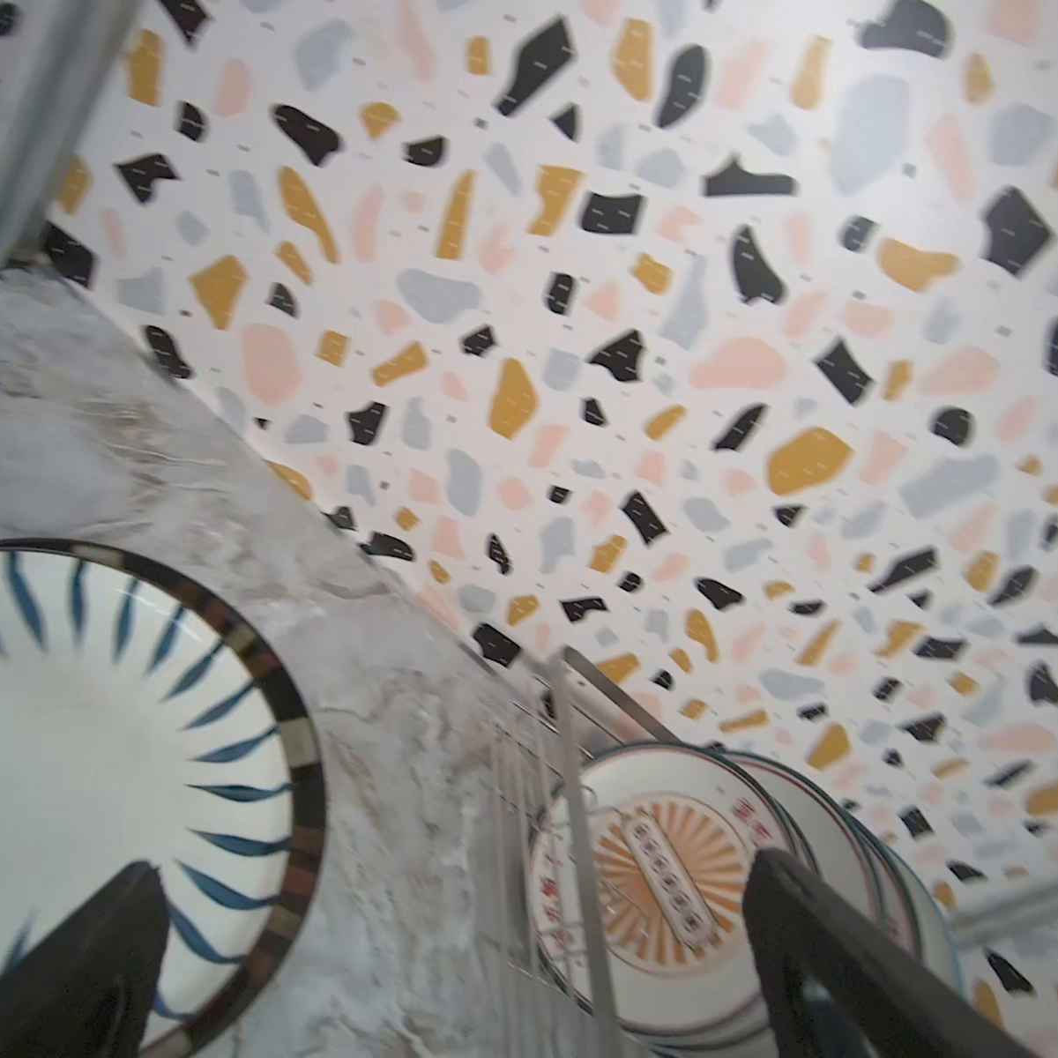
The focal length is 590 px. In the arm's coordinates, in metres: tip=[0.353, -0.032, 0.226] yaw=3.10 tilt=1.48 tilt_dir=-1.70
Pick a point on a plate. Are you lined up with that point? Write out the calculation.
Plate: at (26, 718)
Going straight down, the gripper lands: below the picture
Offset right in the picture ≈ -0.062 m
Offset up in the picture ≈ 0.115 m
Picture right, in the arm's axes = (cos(yaw), sin(yaw)) = (cos(3.10), sin(3.10)) = (-0.999, 0.042)
Picture up, in the arm's axes = (-sin(yaw), cos(yaw)) = (-0.042, -0.999)
Move = offset right · picture right + offset up · picture up = -0.062 · (-0.999, 0.042) + 0.115 · (-0.042, -0.999) = (0.057, -0.117) m
Target = tip + move = (0.353, -0.032) + (0.057, -0.117) = (0.410, -0.149) m
Length of the move = √(0.057² + (-0.117)²) = 0.130 m
Lined up (within 0.02 m)? 0.130 ≥ 0.02, so no
